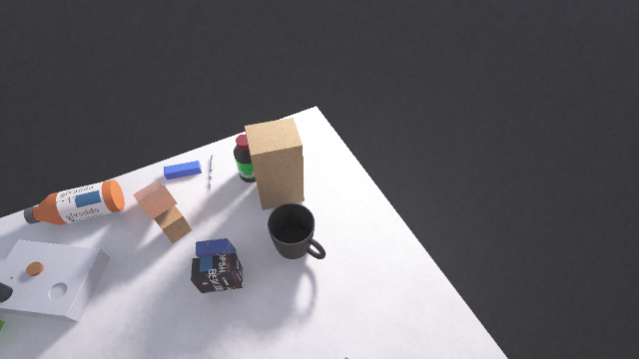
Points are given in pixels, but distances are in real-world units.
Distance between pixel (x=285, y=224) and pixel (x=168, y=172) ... 27.3 cm
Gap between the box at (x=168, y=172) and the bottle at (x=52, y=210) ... 8.4 cm
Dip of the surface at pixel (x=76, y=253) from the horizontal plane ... 0 deg
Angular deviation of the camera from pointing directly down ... 35 deg
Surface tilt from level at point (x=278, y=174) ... 90 deg
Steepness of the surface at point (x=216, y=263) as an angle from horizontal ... 0 deg
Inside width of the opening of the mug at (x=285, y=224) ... 7.6 cm
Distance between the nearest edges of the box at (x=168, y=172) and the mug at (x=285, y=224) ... 21.9 cm
